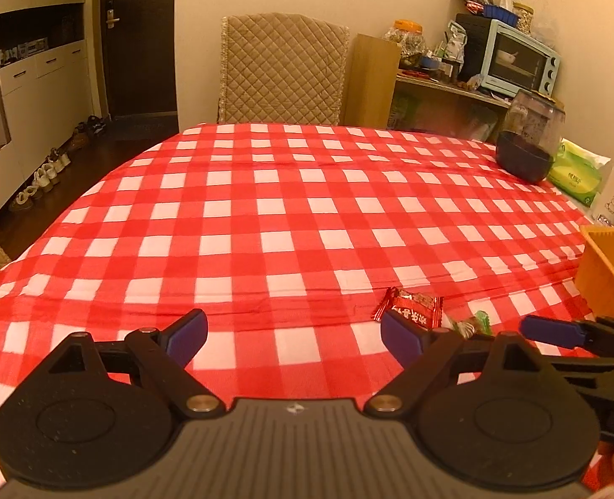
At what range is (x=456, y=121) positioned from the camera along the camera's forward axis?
131.1 cm

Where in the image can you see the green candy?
(471, 325)

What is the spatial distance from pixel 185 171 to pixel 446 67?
1.034 m

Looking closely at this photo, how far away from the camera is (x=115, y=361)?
0.263 ft

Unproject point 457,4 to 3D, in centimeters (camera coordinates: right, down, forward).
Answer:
(69.3, -108.1, 95.6)

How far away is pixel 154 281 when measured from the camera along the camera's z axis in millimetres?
227

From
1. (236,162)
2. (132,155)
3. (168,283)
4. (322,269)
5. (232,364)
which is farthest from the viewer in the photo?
(132,155)

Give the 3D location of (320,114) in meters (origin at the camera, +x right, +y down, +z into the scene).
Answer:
(0.052, -0.479, 1.046)

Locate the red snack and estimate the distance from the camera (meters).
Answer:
(412, 308), 0.223 meters

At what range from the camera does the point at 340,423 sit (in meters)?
0.056

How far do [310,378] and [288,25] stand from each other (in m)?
1.048

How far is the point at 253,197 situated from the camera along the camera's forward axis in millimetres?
329

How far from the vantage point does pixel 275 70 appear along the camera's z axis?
923mm

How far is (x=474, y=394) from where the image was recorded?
59 millimetres

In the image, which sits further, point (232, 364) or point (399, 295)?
point (399, 295)

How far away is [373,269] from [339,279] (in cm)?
3.5

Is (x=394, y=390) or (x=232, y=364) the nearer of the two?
(x=394, y=390)

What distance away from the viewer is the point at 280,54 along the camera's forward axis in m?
0.892

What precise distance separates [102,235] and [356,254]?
0.245 m
